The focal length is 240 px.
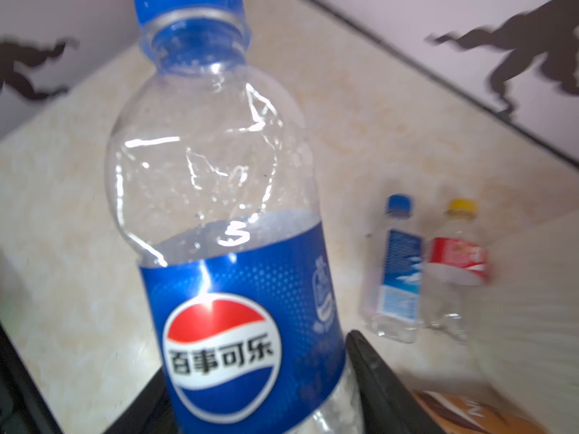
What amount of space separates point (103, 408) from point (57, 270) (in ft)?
0.580

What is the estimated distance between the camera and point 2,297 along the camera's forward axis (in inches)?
11.88

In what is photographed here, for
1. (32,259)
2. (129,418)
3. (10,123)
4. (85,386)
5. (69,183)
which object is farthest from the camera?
(10,123)

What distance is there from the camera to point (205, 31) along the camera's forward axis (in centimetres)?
6.0

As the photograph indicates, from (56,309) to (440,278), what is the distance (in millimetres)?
482

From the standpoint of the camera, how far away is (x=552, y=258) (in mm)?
233

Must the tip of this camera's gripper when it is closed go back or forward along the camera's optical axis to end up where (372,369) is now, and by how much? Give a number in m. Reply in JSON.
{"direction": "back", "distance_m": 0.026}

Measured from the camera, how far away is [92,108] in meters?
0.389

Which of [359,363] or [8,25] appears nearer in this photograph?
[359,363]

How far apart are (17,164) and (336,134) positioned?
513mm

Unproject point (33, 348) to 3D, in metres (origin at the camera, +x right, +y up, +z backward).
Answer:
(-0.319, -0.154, -0.288)

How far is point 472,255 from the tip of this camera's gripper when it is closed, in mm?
284

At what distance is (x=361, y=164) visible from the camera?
1.256 feet

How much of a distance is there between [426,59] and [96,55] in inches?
25.26

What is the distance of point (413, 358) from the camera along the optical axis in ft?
1.020

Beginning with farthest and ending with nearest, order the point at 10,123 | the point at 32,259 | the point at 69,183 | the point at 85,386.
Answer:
1. the point at 10,123
2. the point at 69,183
3. the point at 32,259
4. the point at 85,386

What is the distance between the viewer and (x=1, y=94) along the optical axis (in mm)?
377

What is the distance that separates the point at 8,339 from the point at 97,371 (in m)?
0.126

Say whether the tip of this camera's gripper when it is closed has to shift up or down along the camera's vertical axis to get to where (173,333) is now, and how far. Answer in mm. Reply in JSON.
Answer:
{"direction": "up", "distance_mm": 22}

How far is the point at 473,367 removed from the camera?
313mm

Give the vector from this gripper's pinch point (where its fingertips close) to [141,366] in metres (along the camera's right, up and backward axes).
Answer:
(-0.172, -0.124, -0.195)

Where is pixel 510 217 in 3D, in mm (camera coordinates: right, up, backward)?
(312, 1, -370)

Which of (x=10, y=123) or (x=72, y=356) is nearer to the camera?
(x=72, y=356)

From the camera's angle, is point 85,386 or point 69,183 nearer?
point 85,386

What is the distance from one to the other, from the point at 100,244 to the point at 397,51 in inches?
23.77

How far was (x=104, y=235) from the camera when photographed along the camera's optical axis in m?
0.331

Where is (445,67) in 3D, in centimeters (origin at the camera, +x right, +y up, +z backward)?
(27.9, 25.4, -44.9)
